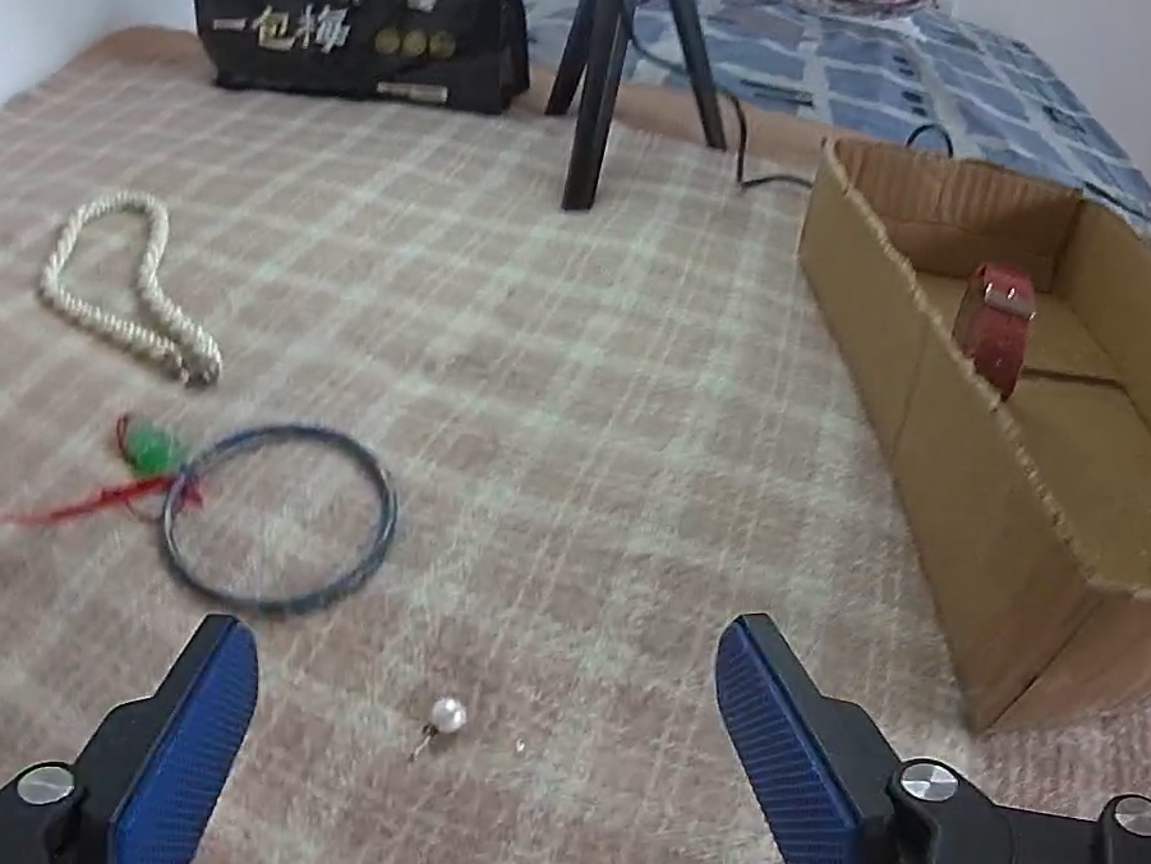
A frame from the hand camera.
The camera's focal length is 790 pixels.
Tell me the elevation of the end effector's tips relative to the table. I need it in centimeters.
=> 6.0
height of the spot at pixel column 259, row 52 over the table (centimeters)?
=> 2.9
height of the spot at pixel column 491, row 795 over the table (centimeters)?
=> 0.0
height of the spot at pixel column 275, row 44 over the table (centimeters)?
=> 3.5
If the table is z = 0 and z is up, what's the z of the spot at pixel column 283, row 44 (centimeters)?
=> 3.5
